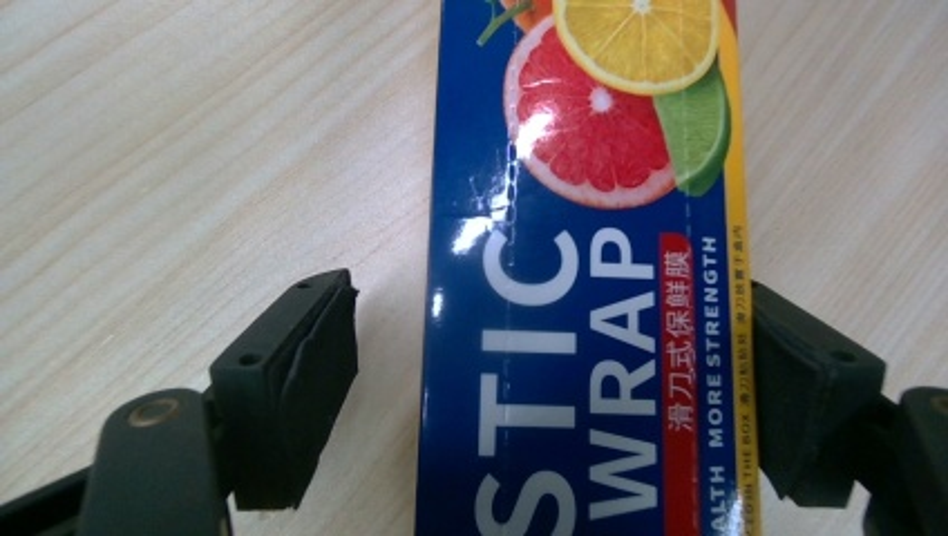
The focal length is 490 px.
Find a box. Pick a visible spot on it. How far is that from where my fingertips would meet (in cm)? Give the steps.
Where the fingertips would meet: at (515, 300), depth ≈ 11.4 cm
Box: at (591, 441), depth ≈ 6.7 cm
Forward = object depth - fingertip depth = 6.7 - 11.4 = -4.7 cm
Right of the fingertips ≈ 0.7 cm
Down from the fingertips ≈ 1.6 cm
Total distance = sqrt(forward^2 + right^2 + down^2) = sqrt((-4.7)^2 + 0.7^2 + 1.6^2) = 5.0 cm
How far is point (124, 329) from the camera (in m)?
0.111
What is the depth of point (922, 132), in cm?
14.1
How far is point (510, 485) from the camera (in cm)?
6.6
